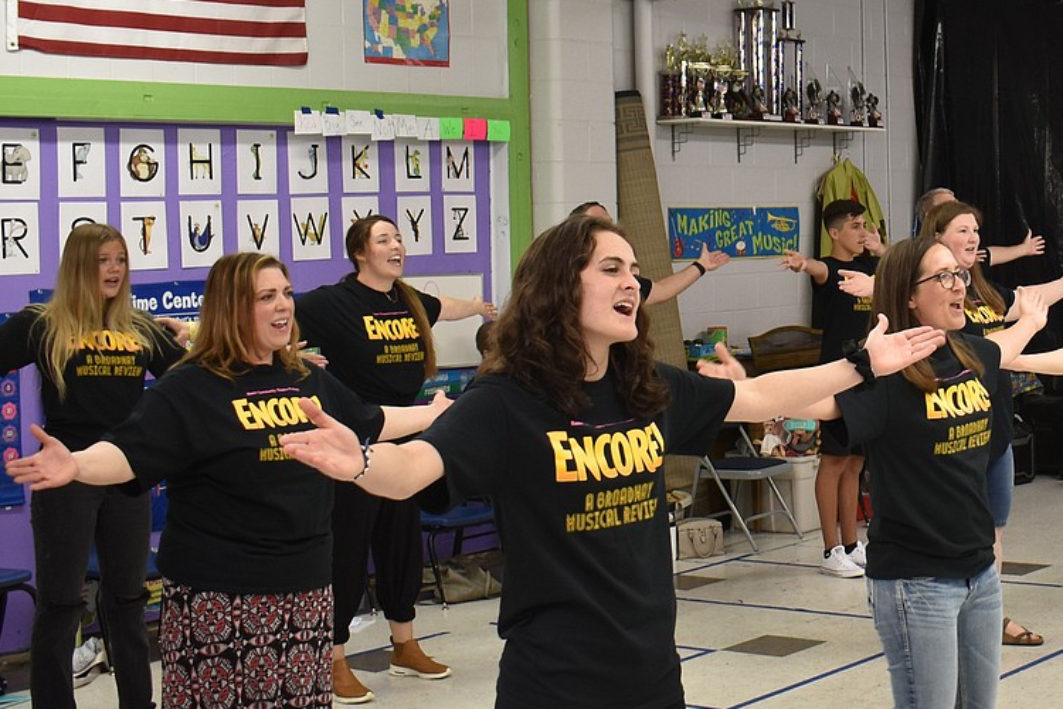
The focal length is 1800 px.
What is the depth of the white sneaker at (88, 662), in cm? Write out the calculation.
Edges: (89, 635), (89, 684)
Physical size across the view ~ 18.3 cm
Apparent size = 684 - 635 = 49 px
Distance from the camera = focal length * physical size / apparent size = 1800 * 18.3 / 49 = 672.2 cm
